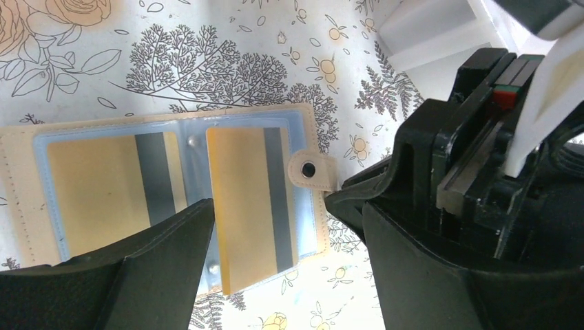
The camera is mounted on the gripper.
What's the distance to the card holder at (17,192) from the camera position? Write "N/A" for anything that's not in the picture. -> approximately 0.134 meters
